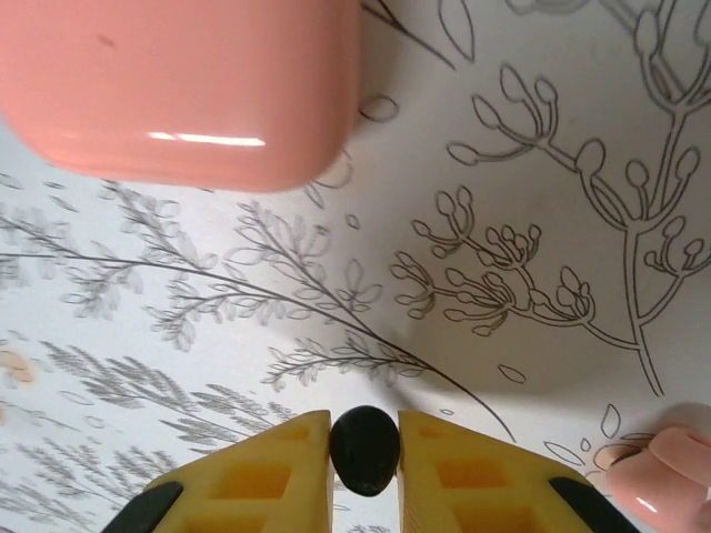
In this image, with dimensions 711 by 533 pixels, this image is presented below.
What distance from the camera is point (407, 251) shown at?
0.277 ft

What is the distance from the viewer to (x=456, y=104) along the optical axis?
69 millimetres

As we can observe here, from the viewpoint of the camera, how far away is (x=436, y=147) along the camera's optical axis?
7.3cm

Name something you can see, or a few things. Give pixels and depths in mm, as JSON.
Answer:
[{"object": "pink case", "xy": [178, 78], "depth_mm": 56}, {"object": "small black oval earbud", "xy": [364, 450], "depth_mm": 84}]

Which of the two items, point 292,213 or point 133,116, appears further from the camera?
point 292,213

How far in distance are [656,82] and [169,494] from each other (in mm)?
90

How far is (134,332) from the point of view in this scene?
0.382ft

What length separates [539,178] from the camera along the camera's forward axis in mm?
72

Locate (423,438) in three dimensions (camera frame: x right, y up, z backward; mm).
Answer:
(12, -31, -77)

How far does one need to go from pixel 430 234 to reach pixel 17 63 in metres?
0.069

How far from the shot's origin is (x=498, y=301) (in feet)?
0.280

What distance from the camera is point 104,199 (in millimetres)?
95

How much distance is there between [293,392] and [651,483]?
8.1cm

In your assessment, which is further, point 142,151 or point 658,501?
point 658,501

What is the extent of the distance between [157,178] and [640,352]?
9.4 cm

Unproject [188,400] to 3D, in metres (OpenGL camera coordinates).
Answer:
(-0.050, -0.039, -0.127)

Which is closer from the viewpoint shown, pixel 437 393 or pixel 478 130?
pixel 478 130

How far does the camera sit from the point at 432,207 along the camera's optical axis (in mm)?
79
